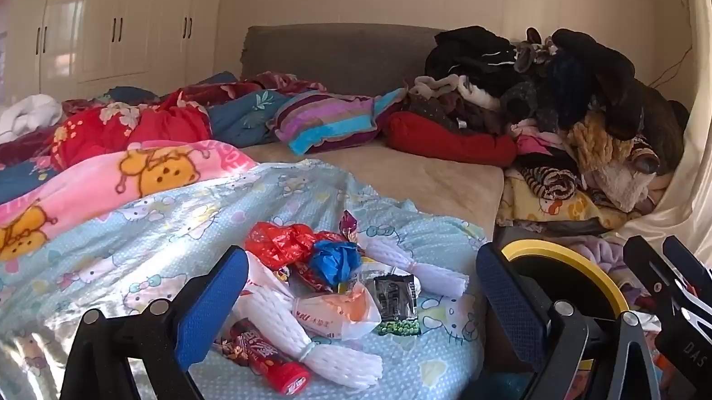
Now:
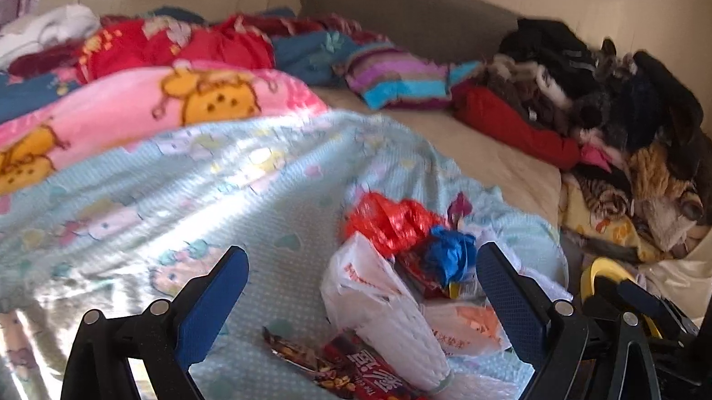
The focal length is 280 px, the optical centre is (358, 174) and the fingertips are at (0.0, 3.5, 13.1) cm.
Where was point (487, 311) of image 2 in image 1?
[356, 299]
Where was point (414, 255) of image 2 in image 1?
[305, 266]
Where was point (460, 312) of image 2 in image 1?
[325, 300]
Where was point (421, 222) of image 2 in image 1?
[303, 239]
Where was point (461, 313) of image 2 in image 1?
[326, 301]
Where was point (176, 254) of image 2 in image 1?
[140, 285]
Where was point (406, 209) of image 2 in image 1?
[289, 231]
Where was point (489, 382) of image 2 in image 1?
[349, 352]
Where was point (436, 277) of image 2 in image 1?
[321, 279]
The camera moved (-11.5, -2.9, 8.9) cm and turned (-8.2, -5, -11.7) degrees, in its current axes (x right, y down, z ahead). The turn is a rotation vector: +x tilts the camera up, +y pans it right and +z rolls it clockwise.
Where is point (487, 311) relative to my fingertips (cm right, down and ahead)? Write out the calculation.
In image 1: (356, 299)
Lens distortion: too large to triangulate
Depth by eye ≈ 19.3 cm
Right of the camera ≈ 10.6 cm
Down from the camera ≈ 11.3 cm
From the fingertips = (right, down, depth) - fingertips = (10.6, 11.3, 19.3) - (0.0, 3.5, 13.1) = (10.6, 7.8, 6.2) cm
Between the fingers? no
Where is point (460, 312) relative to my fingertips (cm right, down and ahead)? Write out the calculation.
In image 1: (325, 300)
Lens distortion: too large to triangulate
Depth by eye ≈ 19.4 cm
Right of the camera ≈ 8.1 cm
Down from the camera ≈ 11.1 cm
From the fingertips = (right, down, depth) - fingertips = (8.1, 11.1, 19.4) - (0.0, 3.5, 13.1) = (8.1, 7.6, 6.3) cm
Between the fingers? no
